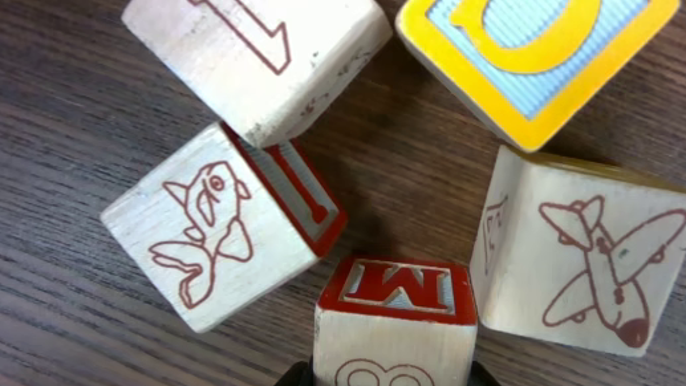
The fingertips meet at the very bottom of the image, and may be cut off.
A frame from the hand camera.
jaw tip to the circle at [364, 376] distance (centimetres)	1.3
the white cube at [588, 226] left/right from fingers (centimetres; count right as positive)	+3.3
